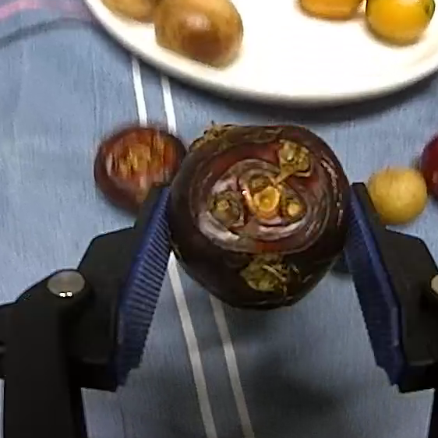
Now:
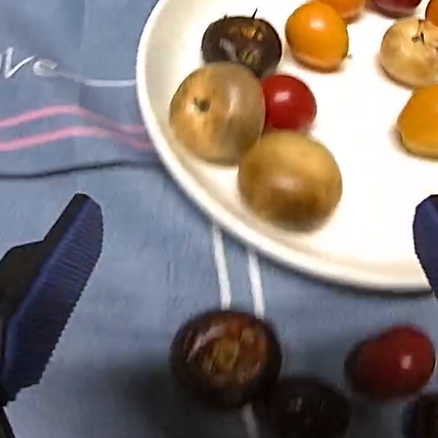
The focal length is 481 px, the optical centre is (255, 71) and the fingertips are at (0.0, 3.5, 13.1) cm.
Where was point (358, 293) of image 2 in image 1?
[256, 106]
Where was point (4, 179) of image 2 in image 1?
out of view
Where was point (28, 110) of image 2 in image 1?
out of view
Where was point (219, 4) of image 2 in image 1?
out of view
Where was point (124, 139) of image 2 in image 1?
[63, 11]
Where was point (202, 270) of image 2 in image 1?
[123, 96]
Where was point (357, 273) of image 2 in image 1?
[254, 88]
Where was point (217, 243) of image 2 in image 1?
[135, 73]
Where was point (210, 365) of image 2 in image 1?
[126, 169]
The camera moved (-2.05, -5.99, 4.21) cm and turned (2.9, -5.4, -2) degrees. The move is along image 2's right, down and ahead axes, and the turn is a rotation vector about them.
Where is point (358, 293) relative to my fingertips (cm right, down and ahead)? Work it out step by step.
In image 1: (256, 106)
Lens distortion: too large to triangulate
Estimated depth ≈ 18.7 cm
Right of the camera ≈ 4.4 cm
Down from the camera ≈ 9.6 cm
Offset = (right, down, depth) - fingertips = (4.4, 9.6, 18.7) - (0.0, 3.5, 13.1) = (4.4, 6.1, 5.6) cm
Between the fingers? no
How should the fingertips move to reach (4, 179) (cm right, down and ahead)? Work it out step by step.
In image 1: out of view, so can't triangulate
Estimated depth ≈ 21.5 cm
Right of the camera ≈ -12.7 cm
Down from the camera ≈ 5.5 cm
Offset = (right, down, depth) - fingertips = (-12.7, 5.5, 21.5) - (0.0, 3.5, 13.1) = (-12.7, 2.0, 8.4) cm
Between the fingers? no
